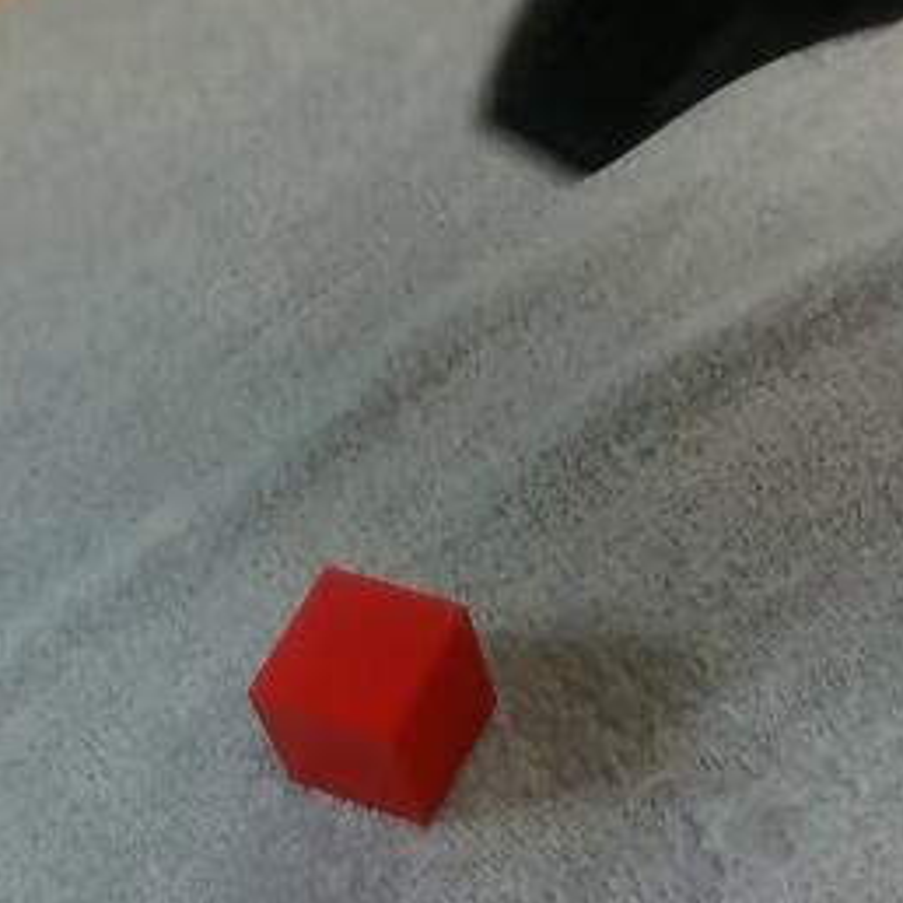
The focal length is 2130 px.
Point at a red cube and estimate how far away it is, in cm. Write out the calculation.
Position in the image: (372, 694)
Opposite edges: (326, 790), (425, 593)
Size in the image = sqrt((425 - 326)^2 + (790 - 593)^2) = 220 px
Real size: about 5.4 cm
Depth = focal length * real size / size in the image = 2130 * 5.4 / 220 = 52.3 cm
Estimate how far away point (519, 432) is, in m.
0.574
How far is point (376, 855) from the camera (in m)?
0.507
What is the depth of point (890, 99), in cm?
62.7
